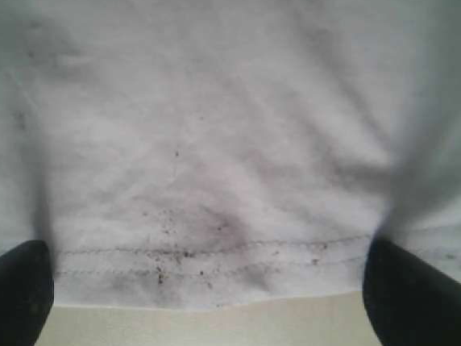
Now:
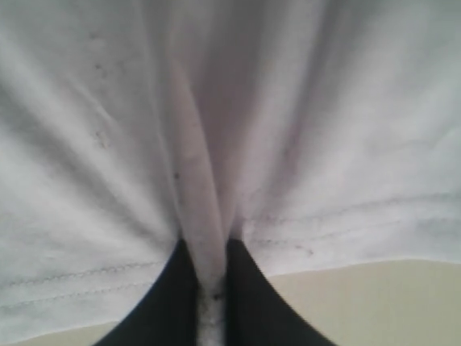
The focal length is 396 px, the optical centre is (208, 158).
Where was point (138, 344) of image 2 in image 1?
on the gripper
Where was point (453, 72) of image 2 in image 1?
out of view
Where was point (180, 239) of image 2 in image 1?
moved
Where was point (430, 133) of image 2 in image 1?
out of view
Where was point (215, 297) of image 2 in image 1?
on the gripper
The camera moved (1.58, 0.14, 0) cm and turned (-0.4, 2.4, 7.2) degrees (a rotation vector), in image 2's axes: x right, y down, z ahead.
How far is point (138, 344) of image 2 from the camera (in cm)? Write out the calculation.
In image 1: it moves with the camera, so can't triangulate
Depth ≈ 6.7 cm
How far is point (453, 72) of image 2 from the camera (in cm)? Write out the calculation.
In image 1: out of view, so can't triangulate
Depth ≈ 11.3 cm
